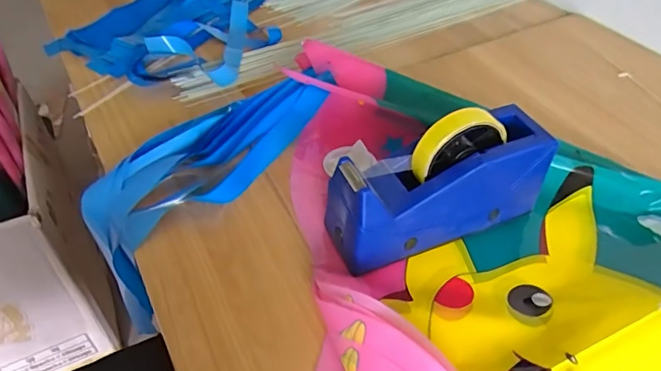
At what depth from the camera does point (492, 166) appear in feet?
1.349

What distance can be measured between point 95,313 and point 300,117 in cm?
52.6

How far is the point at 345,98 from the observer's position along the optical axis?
0.567 m

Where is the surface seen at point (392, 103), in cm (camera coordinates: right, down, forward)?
(7.1, -9.5, 55.5)

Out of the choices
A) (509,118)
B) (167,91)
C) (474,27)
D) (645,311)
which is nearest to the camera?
(645,311)

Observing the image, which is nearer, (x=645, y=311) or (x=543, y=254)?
(x=645, y=311)

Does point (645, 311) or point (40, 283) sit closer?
point (645, 311)

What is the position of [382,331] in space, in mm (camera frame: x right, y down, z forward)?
(38, 107, 355)

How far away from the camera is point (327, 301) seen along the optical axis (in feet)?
1.276

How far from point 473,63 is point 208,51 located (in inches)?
15.75

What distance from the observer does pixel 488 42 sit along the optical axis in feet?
2.430

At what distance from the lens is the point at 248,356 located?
383 millimetres

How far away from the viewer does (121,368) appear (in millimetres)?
398

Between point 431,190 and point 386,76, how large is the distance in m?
0.221

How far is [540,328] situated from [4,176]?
739 millimetres

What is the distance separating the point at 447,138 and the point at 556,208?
0.607 feet

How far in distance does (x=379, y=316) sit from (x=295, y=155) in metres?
0.245

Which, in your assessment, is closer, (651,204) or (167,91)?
(651,204)

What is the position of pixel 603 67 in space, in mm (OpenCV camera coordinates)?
(395, -171, 700)

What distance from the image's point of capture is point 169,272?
1.424 ft

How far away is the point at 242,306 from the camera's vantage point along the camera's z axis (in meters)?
0.418

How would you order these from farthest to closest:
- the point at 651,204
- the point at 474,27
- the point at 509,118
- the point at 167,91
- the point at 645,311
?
the point at 474,27
the point at 167,91
the point at 651,204
the point at 509,118
the point at 645,311

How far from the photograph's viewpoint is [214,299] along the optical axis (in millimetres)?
420
